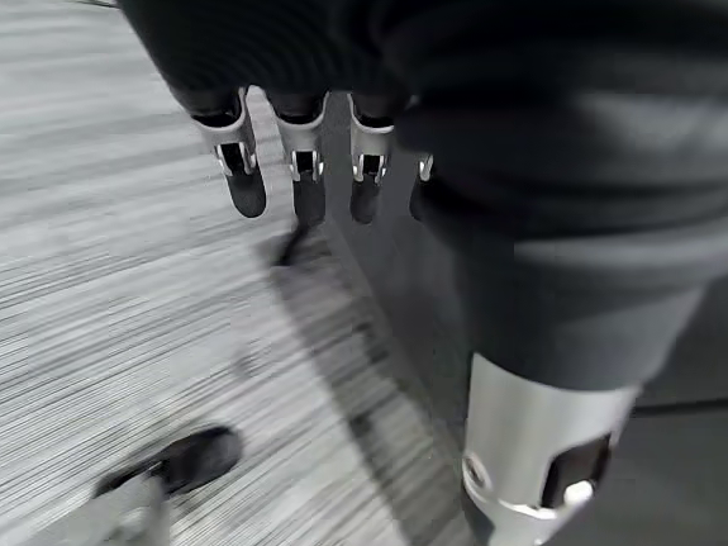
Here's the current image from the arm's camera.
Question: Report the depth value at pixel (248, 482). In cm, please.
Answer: 54.2

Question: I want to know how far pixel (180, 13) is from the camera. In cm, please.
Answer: 6.4

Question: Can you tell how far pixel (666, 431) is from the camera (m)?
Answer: 0.241

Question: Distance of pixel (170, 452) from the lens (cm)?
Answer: 49.8

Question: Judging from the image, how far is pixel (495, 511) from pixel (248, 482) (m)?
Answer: 0.559

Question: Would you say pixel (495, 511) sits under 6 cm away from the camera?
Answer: no

